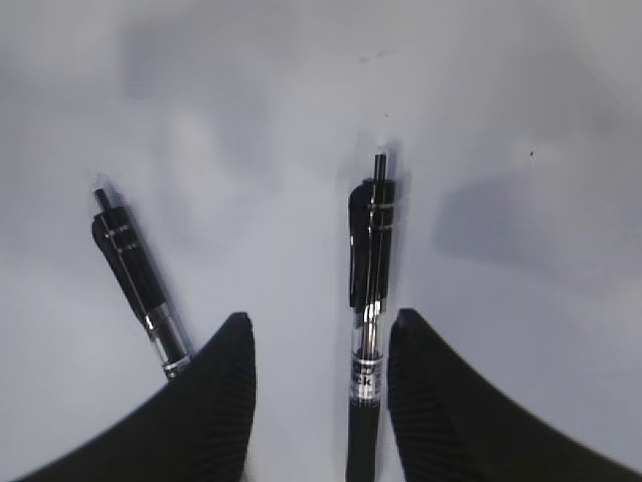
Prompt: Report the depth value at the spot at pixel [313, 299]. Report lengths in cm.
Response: Depth: 19.1 centimetres.

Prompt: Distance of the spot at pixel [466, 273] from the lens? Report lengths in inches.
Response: 7.0 inches or so.

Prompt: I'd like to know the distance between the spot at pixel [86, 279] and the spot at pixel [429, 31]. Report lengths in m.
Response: Somewhere around 0.168 metres.

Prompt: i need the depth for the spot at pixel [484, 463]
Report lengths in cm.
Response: Looks like 6.2 centimetres.

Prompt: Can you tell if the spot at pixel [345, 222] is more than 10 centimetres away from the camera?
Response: yes

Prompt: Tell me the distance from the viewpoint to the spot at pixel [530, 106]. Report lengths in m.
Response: Its depth is about 0.161 metres.

